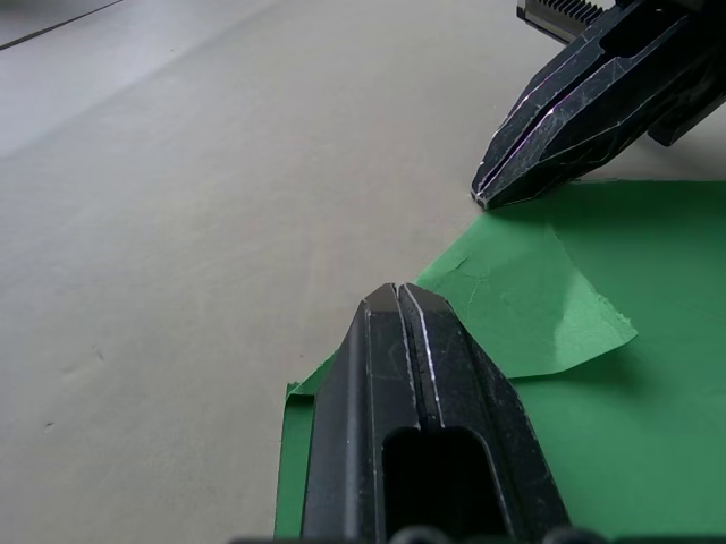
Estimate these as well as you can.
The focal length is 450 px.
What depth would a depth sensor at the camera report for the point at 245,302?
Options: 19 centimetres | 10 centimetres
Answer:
10 centimetres
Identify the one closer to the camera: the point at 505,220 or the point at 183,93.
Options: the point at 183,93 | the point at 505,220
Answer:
the point at 505,220
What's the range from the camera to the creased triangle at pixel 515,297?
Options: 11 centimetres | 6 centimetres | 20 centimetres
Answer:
11 centimetres
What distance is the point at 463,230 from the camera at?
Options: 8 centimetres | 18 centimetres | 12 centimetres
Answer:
12 centimetres
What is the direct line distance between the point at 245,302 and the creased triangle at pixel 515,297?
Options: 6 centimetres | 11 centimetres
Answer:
6 centimetres
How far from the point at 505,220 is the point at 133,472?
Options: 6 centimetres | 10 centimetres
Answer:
10 centimetres
